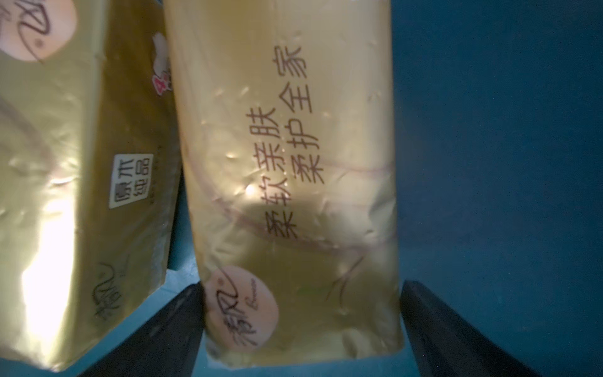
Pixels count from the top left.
the gold tissue pack @ <281, 69> side-to-side offset from the gripper axis:
0.7 cm left
tool-frame up/down offset to the gold tissue pack @ <281, 69>:
8.7 cm up
the gold tissue pack @ <281, 69> forward offset from the fingertips along the gripper's axis:
1.8 cm
